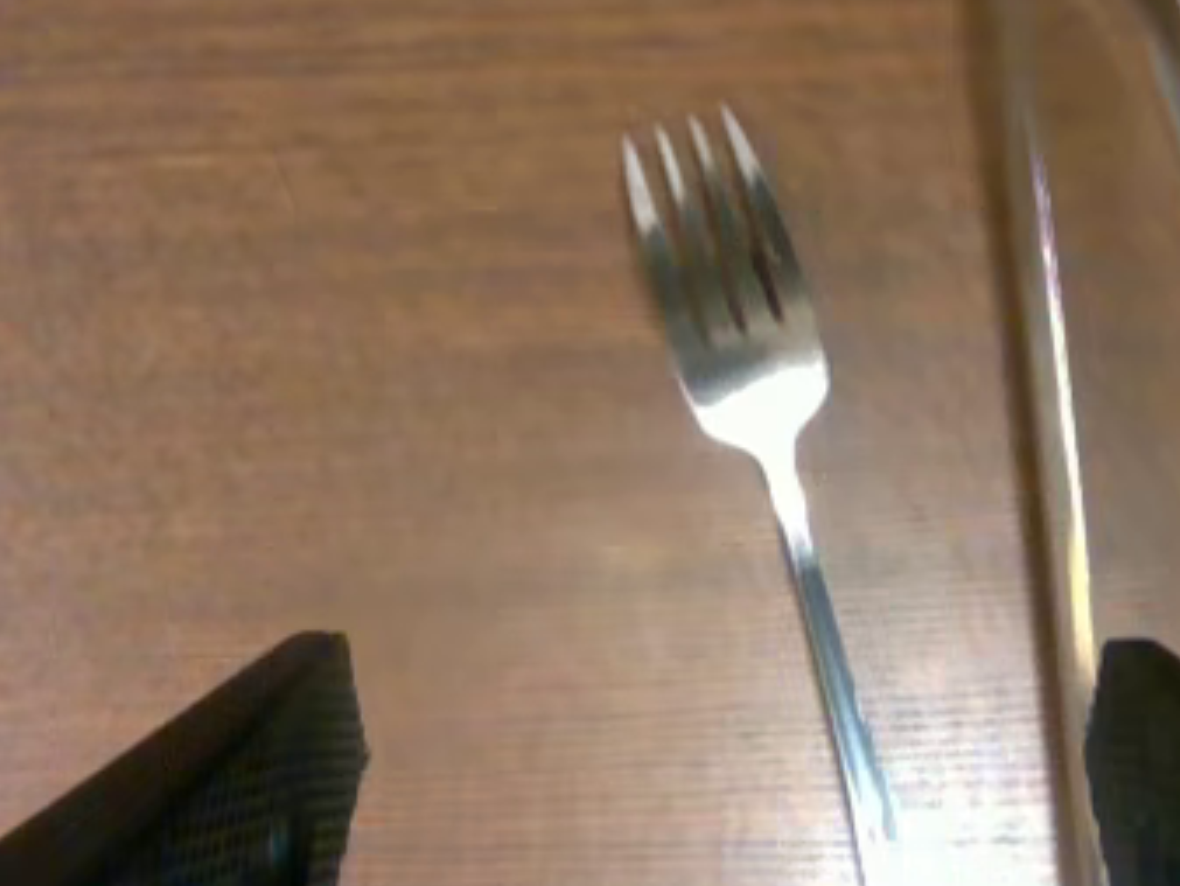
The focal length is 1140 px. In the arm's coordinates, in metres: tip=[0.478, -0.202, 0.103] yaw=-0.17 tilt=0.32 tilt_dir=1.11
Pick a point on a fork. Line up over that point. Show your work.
Fork: pixel (709, 243)
Spot straight below the gripper: (654, 395)
Gap right in the picture ≈ 0.009 m
Gap up in the picture ≈ 0.027 m
Picture right, in the arm's axes = (cos(yaw), sin(yaw)) = (cos(-0.17), sin(-0.17)) = (0.986, -0.169)
Picture up, in the arm's axes = (-sin(yaw), cos(yaw)) = (0.169, 0.986)
Move = gap right × picture right + gap up × picture up = 0.009 × (0.986, -0.169) + 0.027 × (0.169, 0.986) = (0.013, 0.025) m
Goal = tip + move = (0.478, -0.202) + (0.013, 0.025) = (0.491, -0.177) m
Length of the move = √(0.013² + 0.025²) = 0.028 m
Lined up before moving (within 0.02 m)? 0.028 ≥ 0.02, so no
